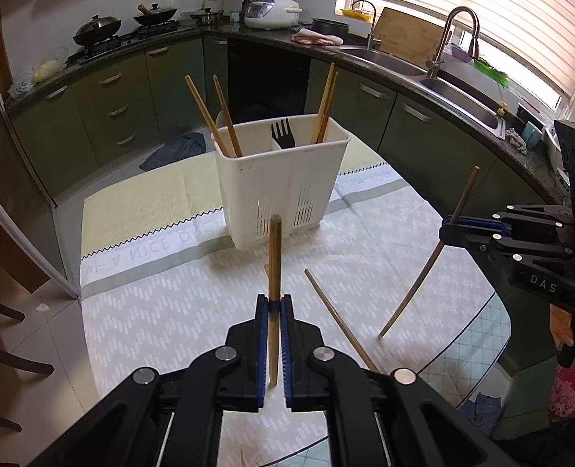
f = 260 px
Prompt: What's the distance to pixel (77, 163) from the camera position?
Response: Somewhere near 117.7 centimetres.

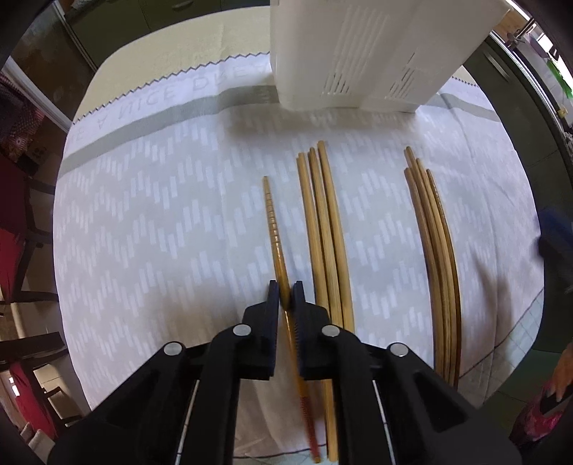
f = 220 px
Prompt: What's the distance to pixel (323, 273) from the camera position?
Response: Somewhere near 13.0 centimetres.

